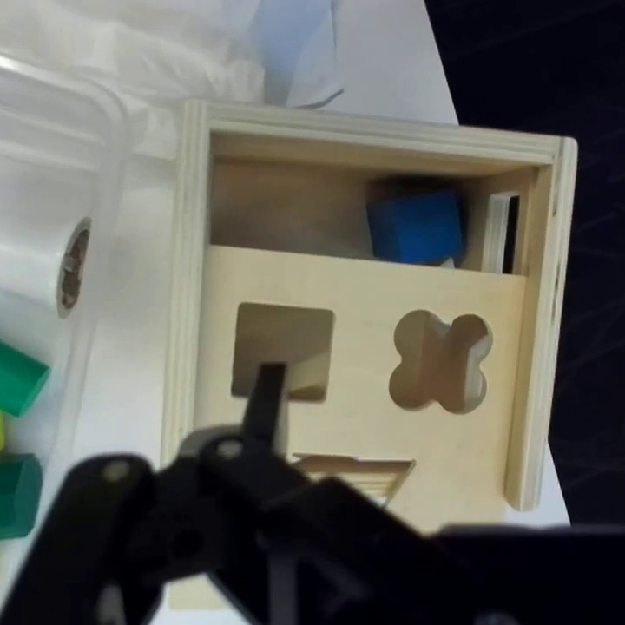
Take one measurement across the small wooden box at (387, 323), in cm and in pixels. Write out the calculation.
Physical size ≈ 13.8 cm
Endpoints: (171, 300), (557, 341)
Size in pixels = √((557 − 171)² + (341 − 300)²) = 388 px
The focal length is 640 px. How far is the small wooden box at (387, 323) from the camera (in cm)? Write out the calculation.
Depth = focal length × physical size / size in pixels = 640 × 13.8 / 388 = 22.8 cm
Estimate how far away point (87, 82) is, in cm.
28.3
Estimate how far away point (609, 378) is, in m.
1.248
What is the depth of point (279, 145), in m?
0.230
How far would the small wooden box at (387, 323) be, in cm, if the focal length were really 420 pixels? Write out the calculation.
Depth = focal length × physical size / size in pixels = 420 × 13.8 / 388 = 14.9 cm
